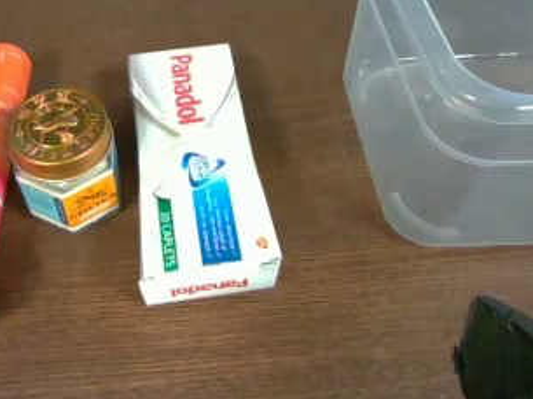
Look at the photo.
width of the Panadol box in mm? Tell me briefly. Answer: Width-wise, the Panadol box comes in at 46 mm.
